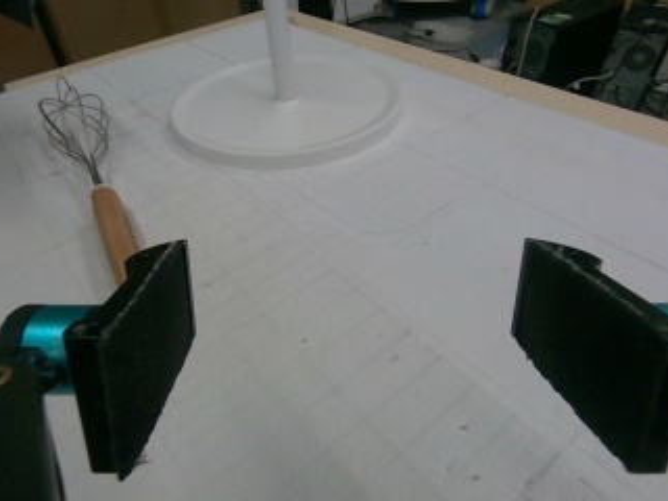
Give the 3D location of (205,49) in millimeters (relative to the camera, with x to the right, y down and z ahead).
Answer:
(-164, -257, 566)

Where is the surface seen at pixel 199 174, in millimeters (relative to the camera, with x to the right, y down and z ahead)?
(-103, -58, 341)

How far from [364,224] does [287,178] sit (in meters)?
0.077

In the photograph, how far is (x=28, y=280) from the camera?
0.261 metres

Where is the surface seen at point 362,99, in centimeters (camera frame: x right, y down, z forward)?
(2.4, -13.4, 40.3)

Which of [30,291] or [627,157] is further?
[627,157]

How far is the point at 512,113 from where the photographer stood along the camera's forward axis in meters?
0.391

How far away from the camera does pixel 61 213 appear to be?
310 millimetres

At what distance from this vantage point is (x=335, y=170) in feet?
1.108

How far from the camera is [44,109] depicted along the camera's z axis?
0.451 metres

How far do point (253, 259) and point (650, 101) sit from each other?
186.7 centimetres

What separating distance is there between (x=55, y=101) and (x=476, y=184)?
1.436ft

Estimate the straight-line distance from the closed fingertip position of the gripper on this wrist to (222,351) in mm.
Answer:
127

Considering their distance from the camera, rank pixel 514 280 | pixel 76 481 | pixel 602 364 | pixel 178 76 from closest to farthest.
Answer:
pixel 602 364
pixel 76 481
pixel 514 280
pixel 178 76

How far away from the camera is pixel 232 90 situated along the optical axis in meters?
0.433

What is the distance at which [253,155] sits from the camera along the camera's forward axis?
0.338 metres

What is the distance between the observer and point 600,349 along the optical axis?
0.273 ft

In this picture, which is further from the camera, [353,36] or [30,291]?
[353,36]

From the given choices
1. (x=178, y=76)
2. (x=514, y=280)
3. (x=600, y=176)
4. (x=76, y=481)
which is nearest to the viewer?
(x=76, y=481)

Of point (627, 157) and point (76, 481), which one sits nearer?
point (76, 481)

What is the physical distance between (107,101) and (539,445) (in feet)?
1.574

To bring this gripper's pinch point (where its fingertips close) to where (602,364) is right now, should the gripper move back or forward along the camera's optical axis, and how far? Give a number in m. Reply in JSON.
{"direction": "back", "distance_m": 0.030}

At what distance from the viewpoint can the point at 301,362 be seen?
0.700ft

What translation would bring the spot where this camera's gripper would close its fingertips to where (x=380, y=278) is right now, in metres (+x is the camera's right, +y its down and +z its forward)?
(0.024, 0.009, 0.139)

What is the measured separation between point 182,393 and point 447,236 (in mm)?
172

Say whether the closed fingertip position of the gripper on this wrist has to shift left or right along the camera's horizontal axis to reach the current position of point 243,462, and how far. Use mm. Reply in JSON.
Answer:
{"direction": "left", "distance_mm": 38}

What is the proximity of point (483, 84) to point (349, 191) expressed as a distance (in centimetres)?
21.3
